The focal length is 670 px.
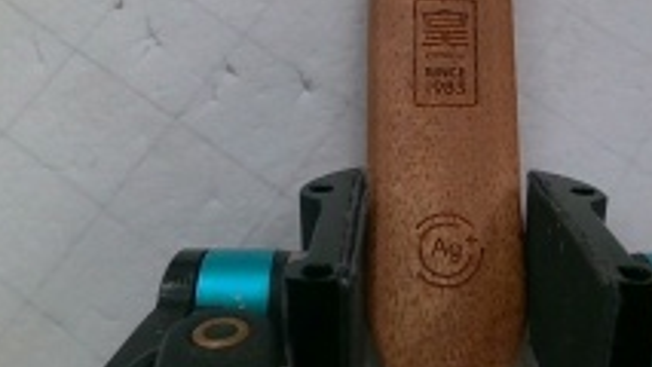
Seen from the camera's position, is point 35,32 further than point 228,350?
Yes

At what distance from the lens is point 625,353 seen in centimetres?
6.6

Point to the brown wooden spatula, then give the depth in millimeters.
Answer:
[445,136], 93 millimeters

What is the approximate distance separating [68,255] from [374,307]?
0.058 meters

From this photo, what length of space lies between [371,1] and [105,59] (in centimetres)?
5.3

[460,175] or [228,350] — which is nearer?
[228,350]

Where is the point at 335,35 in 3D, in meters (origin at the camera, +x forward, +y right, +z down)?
(0.124, 0.002, -0.028)

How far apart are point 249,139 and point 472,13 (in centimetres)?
4.5

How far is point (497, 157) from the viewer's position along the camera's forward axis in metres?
0.092

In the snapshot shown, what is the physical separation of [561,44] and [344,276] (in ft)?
0.242

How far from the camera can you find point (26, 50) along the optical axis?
0.128 meters

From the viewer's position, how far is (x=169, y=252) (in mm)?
115

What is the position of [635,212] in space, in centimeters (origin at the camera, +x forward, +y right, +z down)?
(11.1, 5.4, 0.5)

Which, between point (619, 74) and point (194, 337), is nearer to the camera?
point (194, 337)

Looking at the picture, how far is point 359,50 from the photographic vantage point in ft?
0.403

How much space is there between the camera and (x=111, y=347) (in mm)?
112

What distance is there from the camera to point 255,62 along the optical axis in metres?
0.124

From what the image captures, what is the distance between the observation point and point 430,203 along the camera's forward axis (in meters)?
0.090
